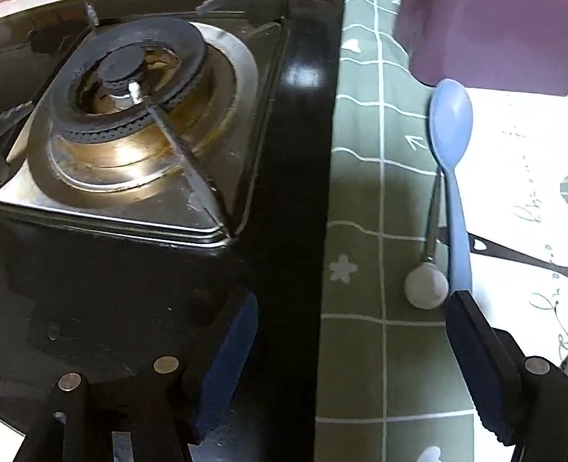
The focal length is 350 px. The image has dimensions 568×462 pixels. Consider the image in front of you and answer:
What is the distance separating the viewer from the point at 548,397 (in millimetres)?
55

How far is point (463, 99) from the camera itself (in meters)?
0.203

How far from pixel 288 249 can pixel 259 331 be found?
0.143 ft

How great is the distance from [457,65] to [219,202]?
20.0 centimetres

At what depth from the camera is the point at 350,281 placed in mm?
167

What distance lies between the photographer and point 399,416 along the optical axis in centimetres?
14.2

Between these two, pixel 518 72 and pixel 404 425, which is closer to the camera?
pixel 404 425

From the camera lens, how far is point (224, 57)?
238 mm

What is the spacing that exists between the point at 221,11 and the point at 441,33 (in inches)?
7.22

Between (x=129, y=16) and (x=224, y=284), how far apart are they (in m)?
0.282

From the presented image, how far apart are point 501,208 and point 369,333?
0.387 ft

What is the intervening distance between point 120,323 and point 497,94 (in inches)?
12.32

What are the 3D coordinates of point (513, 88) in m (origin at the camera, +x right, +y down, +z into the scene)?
(0.189, -0.119, 0.233)

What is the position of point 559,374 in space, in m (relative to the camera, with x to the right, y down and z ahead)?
(0.062, 0.036, 0.059)

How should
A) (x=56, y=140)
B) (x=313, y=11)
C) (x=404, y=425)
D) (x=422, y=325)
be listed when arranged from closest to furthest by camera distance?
(x=404, y=425), (x=422, y=325), (x=56, y=140), (x=313, y=11)

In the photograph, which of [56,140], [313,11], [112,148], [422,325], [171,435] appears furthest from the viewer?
[313,11]

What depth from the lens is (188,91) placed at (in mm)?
192

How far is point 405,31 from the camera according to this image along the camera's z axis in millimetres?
236

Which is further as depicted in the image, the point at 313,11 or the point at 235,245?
the point at 313,11

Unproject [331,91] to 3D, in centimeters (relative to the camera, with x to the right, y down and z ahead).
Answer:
(3.0, -9.5, 22.7)

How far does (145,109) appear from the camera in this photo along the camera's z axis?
17.9 cm

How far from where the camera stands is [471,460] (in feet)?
0.430

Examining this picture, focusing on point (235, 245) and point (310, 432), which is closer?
point (310, 432)
